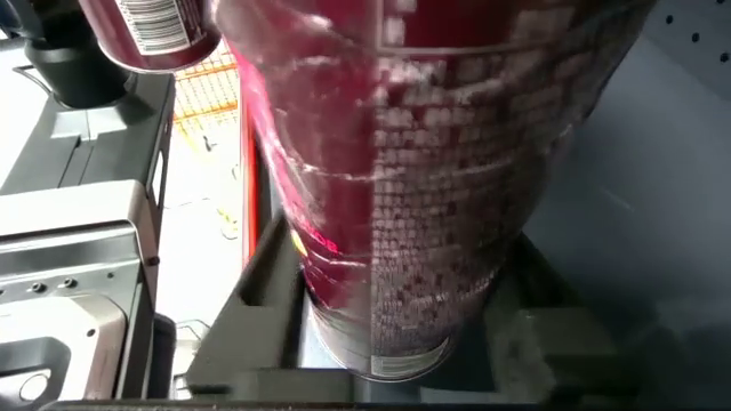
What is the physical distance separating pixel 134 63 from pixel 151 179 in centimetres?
22.5

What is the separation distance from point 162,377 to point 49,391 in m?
0.103

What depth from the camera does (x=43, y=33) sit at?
0.374 m

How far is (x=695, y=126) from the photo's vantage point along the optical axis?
23.3 centimetres

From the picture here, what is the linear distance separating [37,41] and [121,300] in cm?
28.4

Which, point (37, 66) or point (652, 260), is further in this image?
point (37, 66)

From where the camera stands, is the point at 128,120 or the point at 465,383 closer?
the point at 465,383

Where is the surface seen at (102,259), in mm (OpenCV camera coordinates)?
(-245, 52, 348)

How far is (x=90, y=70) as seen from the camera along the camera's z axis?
1.300 ft

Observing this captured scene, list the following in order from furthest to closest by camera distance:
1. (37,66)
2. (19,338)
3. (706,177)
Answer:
(37,66)
(19,338)
(706,177)

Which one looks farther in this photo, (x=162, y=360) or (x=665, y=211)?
(x=162, y=360)

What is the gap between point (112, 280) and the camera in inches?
13.36

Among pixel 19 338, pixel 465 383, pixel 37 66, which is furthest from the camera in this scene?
pixel 37 66

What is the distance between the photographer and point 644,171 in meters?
0.216

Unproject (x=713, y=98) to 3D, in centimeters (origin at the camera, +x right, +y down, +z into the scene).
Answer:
(23.1, -7.0, 24.4)

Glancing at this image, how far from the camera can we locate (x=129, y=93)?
1.440ft

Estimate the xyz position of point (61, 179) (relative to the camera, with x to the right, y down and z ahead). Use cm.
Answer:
(-30.7, -2.5, 37.6)

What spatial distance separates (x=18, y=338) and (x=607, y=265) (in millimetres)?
412

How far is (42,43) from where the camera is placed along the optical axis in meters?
0.377

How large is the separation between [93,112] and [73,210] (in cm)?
13.5

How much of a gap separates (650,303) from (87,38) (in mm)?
523

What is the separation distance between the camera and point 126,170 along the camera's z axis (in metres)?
0.385

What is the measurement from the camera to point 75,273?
0.341 meters
